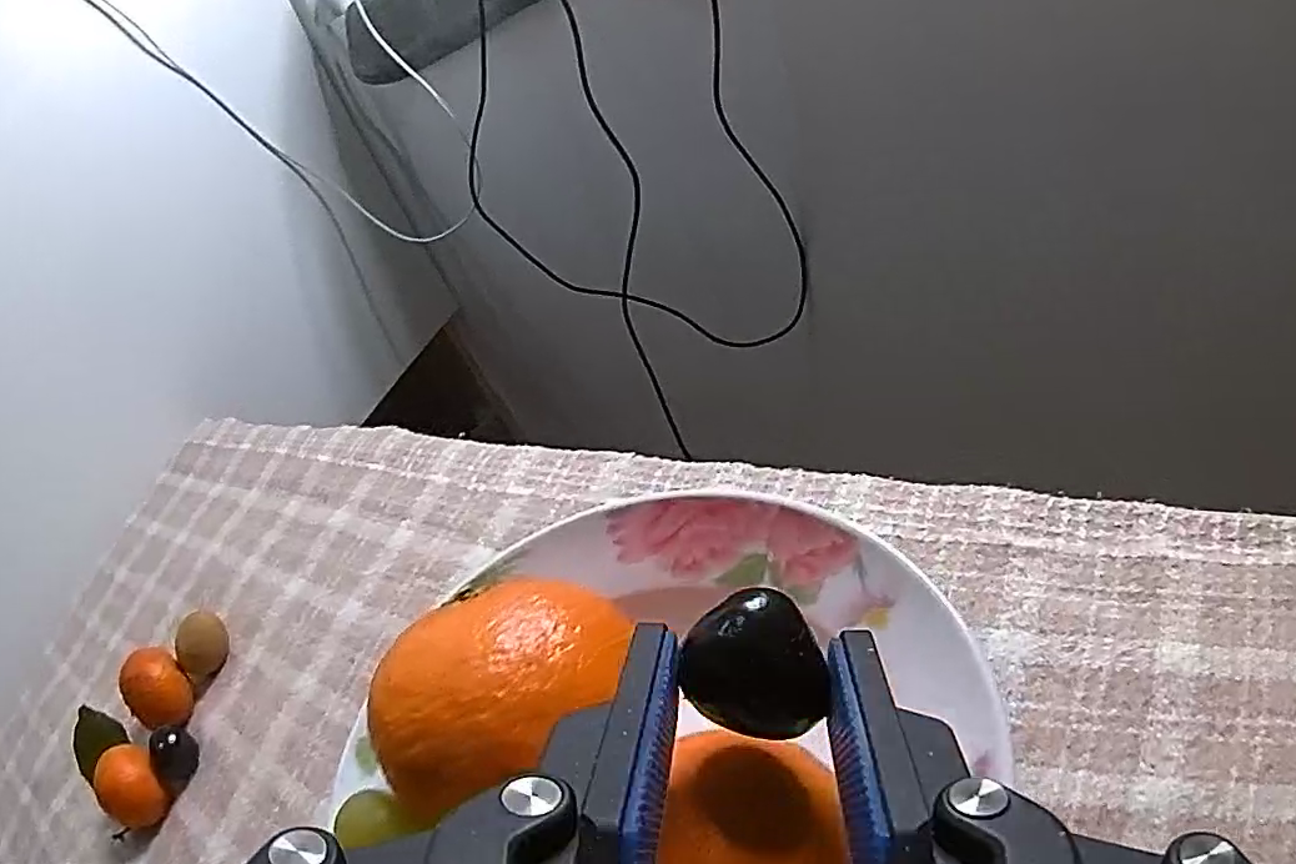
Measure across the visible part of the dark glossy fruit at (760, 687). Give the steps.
Physical size ≈ 2.5 cm
Opposite edges: (715, 605), (790, 740)
Size in the image = √((790 - 715)² + (740 - 605)²) = 154 px
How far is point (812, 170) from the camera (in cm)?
47.8
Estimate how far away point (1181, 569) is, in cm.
19.0
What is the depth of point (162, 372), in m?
0.455
